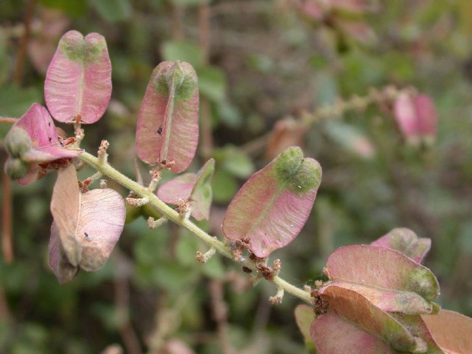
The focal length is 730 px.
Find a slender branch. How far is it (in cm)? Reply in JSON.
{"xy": [184, 221], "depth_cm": 14.7}
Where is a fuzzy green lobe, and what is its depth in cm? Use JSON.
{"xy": [297, 171], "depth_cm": 14.7}
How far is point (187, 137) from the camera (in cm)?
15.5
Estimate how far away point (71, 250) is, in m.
0.127
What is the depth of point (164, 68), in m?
0.155
